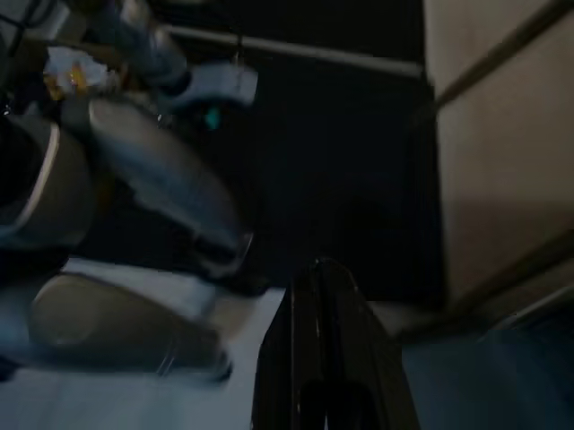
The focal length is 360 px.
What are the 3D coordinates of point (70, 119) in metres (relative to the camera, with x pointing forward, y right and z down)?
(0.397, -0.238, -0.099)

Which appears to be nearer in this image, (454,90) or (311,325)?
(311,325)

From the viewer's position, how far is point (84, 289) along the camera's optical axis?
0.39m

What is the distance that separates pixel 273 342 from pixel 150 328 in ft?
1.50

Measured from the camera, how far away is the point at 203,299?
0.96m

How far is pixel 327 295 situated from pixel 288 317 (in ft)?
0.04

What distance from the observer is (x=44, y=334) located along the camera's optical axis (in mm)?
357

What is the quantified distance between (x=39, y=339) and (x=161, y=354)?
0.18m

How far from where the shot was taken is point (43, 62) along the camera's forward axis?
107.9cm

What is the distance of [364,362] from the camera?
74 millimetres

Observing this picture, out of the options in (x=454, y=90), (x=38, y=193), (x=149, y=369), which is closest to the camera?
(x=38, y=193)

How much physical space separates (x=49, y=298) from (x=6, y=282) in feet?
0.15

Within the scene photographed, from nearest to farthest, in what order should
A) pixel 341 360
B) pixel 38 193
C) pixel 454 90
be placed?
1. pixel 341 360
2. pixel 38 193
3. pixel 454 90

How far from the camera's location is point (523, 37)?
810 mm

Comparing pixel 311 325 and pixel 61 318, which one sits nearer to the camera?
pixel 311 325

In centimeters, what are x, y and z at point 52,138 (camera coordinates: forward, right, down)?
(33.7, -21.9, -6.7)

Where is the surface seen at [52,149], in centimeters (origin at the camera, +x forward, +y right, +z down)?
(33.3, -21.6, -5.6)

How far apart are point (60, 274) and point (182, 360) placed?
9.80 inches

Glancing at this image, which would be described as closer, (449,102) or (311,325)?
(311,325)

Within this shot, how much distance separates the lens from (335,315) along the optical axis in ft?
0.26

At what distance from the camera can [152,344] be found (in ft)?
1.56

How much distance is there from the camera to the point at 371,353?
0.07m

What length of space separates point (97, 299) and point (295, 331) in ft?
1.29
